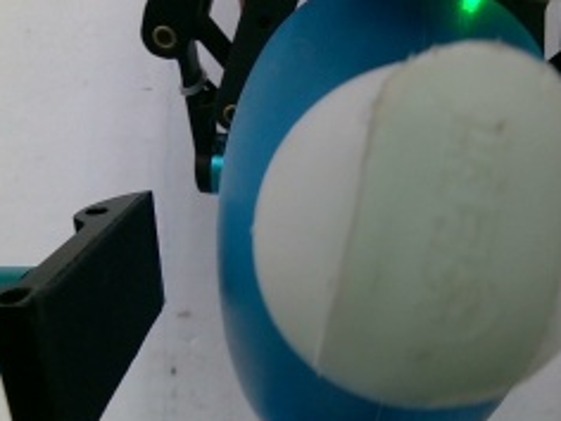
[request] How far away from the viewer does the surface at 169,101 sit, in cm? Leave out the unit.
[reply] 28.8
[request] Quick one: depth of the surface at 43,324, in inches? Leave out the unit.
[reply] 2.8
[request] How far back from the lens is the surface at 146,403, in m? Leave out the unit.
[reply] 0.291
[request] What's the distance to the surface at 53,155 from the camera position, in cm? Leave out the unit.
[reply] 29.6
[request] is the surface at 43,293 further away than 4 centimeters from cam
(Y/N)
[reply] Y
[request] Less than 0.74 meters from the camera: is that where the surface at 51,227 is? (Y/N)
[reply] Y
